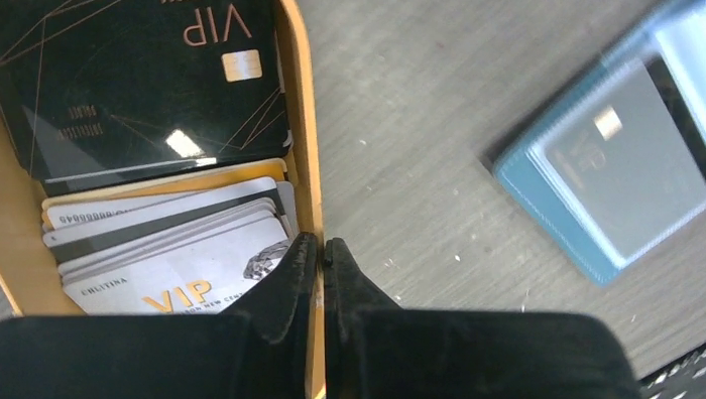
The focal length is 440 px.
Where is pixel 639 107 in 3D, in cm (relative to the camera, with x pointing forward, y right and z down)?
(17.4, 11.0, -3.6)

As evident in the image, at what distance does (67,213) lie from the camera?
142 mm

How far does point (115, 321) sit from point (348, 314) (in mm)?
48

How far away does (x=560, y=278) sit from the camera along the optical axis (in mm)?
231

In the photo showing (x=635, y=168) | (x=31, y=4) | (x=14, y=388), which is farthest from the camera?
(x=635, y=168)

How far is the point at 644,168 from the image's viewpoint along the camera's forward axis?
0.622ft

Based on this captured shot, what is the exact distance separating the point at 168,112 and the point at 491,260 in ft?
0.526

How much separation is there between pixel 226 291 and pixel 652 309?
0.238 m

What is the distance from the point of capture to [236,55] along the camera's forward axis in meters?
0.132

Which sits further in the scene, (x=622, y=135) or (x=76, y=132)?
(x=622, y=135)

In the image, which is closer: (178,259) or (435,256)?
(178,259)

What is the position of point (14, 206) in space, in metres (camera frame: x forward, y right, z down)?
(0.134, -0.110, 0.002)

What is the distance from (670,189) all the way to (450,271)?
0.102 meters

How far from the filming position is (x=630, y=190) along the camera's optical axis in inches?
7.65

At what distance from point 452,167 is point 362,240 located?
5.0cm

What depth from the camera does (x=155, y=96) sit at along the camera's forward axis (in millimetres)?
133

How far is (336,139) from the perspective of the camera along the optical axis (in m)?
0.169

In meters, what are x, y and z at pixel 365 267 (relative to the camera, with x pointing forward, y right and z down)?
(0.204, 0.005, 0.031)

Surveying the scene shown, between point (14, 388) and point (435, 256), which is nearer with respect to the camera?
point (14, 388)

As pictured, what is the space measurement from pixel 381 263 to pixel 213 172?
0.093 meters

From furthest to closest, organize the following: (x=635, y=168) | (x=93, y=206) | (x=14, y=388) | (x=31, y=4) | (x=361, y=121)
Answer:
(x=635, y=168)
(x=361, y=121)
(x=93, y=206)
(x=31, y=4)
(x=14, y=388)

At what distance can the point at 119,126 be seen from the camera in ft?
0.440

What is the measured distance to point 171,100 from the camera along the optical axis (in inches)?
5.27
